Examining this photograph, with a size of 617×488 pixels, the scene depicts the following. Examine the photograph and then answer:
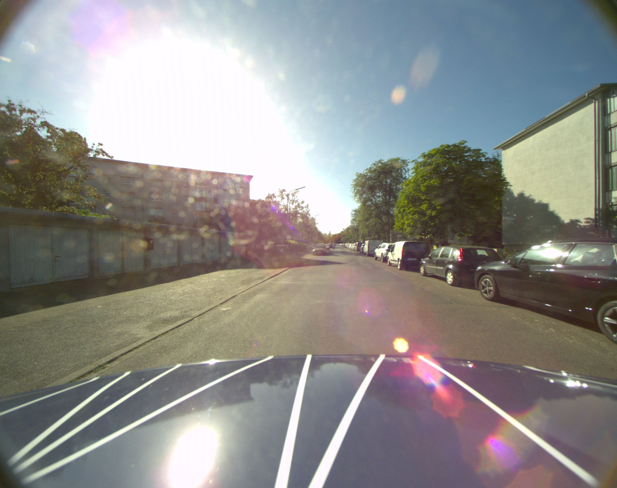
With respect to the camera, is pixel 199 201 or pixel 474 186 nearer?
pixel 474 186

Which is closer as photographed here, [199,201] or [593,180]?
[593,180]

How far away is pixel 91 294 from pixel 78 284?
2.66m

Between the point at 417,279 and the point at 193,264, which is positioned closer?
the point at 417,279

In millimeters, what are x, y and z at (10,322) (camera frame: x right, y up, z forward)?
(-6741, -1709, 4877)

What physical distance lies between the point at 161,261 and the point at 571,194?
31151 mm

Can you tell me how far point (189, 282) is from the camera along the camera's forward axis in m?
9.85

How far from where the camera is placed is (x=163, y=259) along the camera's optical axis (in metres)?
14.3

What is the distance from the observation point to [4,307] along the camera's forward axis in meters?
6.09

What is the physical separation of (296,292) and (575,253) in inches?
263

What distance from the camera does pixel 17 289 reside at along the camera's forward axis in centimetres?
772

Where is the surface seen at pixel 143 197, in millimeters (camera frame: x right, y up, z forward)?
(-29776, 8685, 38783)

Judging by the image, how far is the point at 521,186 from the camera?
21940 mm

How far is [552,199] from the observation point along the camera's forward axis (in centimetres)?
1883

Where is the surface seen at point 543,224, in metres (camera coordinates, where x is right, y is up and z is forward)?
(21.21, 1.95, 19.65)

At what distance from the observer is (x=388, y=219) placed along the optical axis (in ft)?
155

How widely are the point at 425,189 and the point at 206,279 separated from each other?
1862 centimetres

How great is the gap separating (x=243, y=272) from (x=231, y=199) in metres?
35.8

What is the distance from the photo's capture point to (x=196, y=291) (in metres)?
8.11

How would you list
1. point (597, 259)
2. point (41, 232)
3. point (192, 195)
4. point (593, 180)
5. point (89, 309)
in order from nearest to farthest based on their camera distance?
point (597, 259)
point (89, 309)
point (41, 232)
point (593, 180)
point (192, 195)

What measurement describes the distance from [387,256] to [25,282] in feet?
57.9

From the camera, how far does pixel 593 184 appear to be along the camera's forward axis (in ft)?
51.8

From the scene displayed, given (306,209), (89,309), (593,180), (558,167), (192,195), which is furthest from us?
(306,209)
